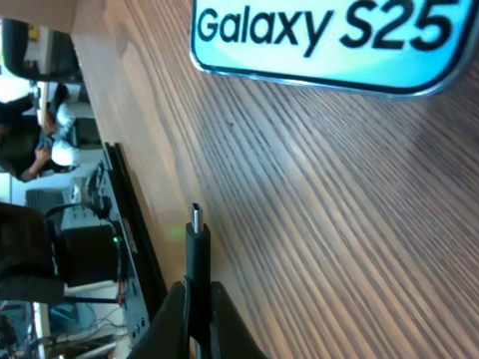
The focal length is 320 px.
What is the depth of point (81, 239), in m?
0.335
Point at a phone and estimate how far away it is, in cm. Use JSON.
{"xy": [333, 41], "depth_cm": 6.6}
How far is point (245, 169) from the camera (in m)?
0.214
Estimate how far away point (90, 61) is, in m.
0.547
